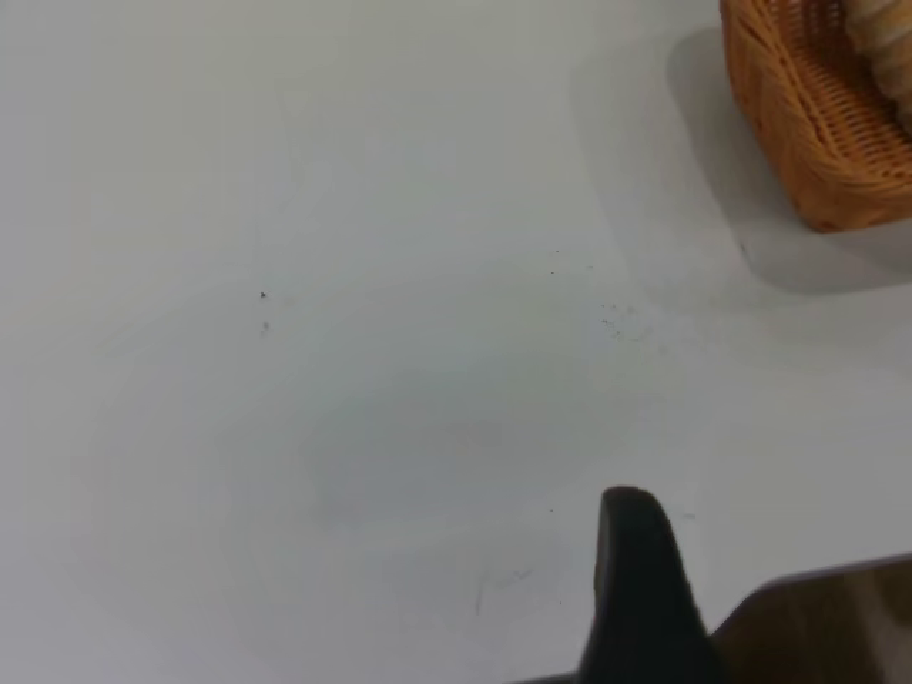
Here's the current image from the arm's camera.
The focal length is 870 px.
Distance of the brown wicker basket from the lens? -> 425mm.
